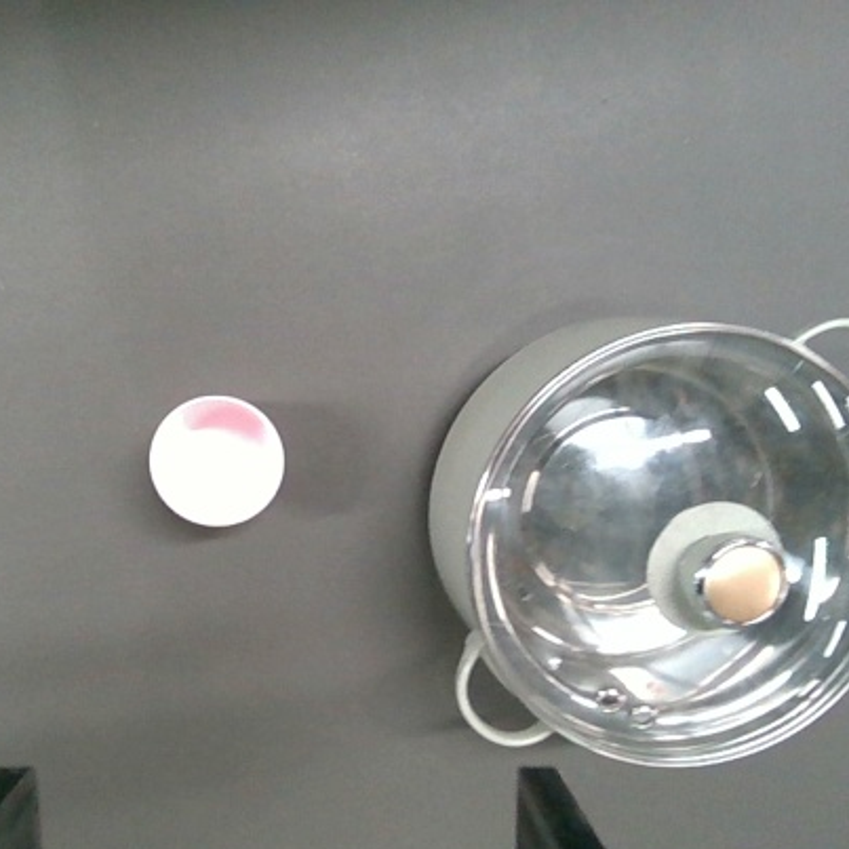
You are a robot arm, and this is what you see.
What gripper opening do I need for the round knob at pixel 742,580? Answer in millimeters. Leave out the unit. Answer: 42
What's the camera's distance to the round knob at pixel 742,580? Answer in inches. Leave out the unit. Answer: 15.1
